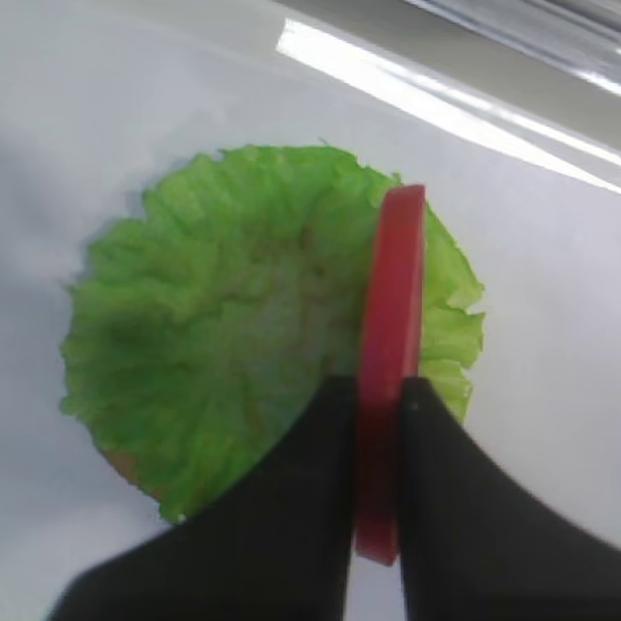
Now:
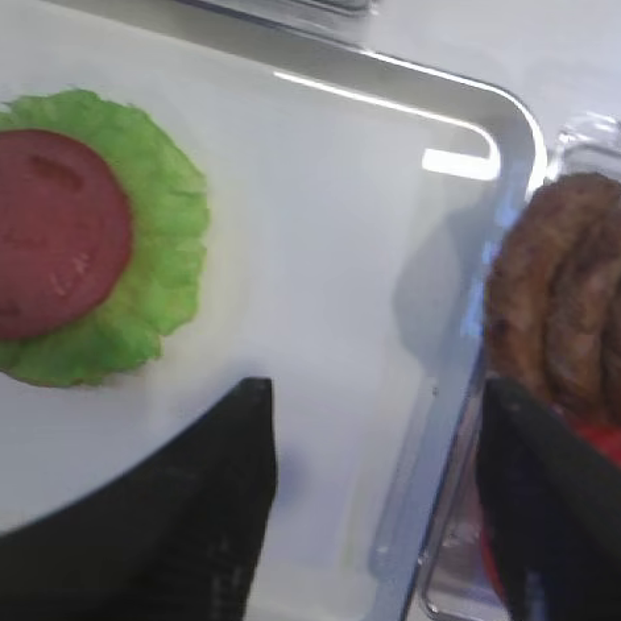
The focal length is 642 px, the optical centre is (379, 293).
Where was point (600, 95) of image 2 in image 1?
out of view
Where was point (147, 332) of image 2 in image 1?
hidden
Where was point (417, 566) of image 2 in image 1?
out of view
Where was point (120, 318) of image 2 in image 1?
hidden
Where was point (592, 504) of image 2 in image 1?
on the gripper
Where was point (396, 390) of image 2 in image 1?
out of view
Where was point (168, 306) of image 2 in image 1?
hidden
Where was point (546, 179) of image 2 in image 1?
out of view
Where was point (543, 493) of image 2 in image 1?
on the gripper
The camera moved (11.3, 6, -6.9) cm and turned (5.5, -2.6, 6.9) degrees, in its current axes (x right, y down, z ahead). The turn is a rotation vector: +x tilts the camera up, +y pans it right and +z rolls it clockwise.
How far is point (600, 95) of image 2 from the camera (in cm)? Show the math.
Match in image 1: out of view, so can't triangulate
Depth by eye ≈ 28.3 cm
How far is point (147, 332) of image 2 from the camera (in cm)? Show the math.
Match in image 1: hidden, so can't triangulate
Depth by eye ≈ 26.1 cm
